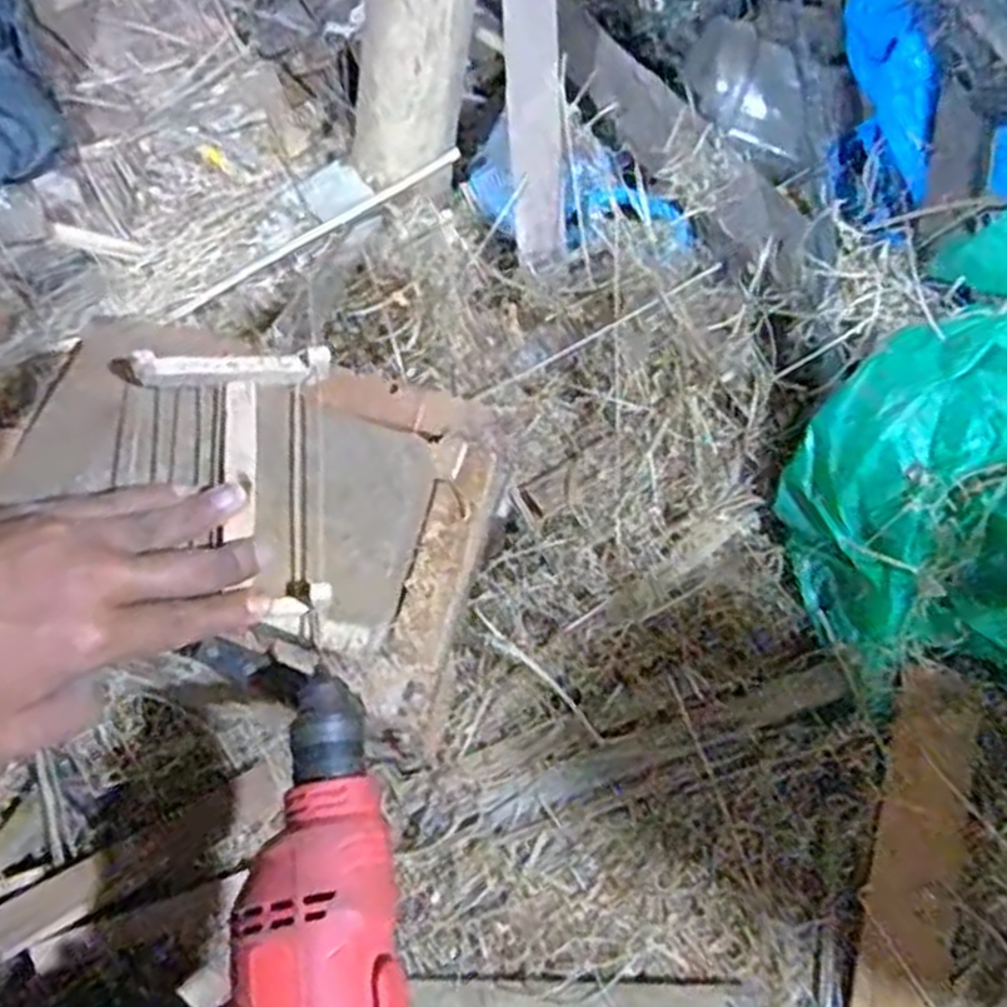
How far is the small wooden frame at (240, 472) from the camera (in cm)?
46.4
